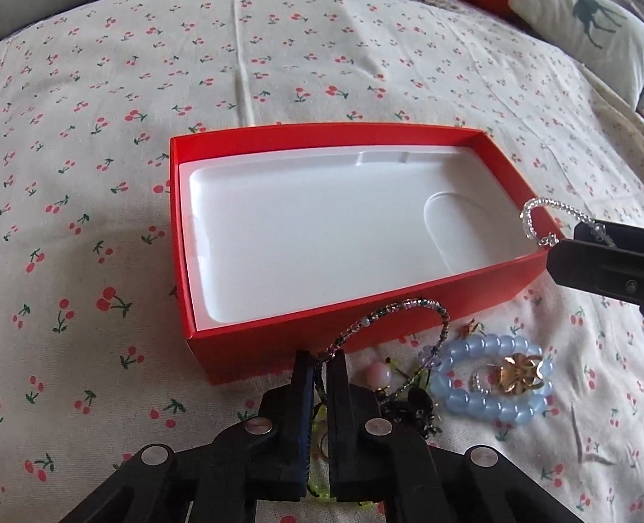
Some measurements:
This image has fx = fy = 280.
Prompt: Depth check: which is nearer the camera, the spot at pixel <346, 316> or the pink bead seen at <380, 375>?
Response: the spot at pixel <346, 316>

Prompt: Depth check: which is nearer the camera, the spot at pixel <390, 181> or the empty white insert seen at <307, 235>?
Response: the empty white insert seen at <307, 235>

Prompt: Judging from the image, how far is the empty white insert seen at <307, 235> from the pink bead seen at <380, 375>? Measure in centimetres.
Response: 7.2 centimetres

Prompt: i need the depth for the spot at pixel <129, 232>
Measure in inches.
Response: 6.3 inches

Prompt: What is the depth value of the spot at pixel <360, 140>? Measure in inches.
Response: 6.5 inches

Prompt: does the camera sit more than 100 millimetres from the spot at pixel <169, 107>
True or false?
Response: true

